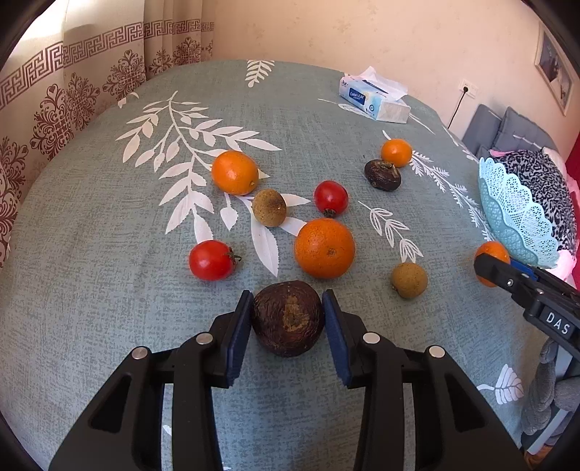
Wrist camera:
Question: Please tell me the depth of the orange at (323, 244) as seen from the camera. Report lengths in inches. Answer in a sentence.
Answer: From the lens, the orange at (323, 244) is about 5.1 inches away.

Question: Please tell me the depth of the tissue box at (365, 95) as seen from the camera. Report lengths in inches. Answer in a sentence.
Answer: From the lens, the tissue box at (365, 95) is about 12.6 inches away.

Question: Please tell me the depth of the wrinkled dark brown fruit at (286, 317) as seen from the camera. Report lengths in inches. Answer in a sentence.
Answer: From the lens, the wrinkled dark brown fruit at (286, 317) is about 4.0 inches away.

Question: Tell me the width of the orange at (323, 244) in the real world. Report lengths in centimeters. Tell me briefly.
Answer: The orange at (323, 244) is roughly 3.8 centimeters across.

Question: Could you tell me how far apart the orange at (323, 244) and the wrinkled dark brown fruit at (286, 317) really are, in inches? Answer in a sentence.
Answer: The orange at (323, 244) and the wrinkled dark brown fruit at (286, 317) sit about 1.9 inches from each other.

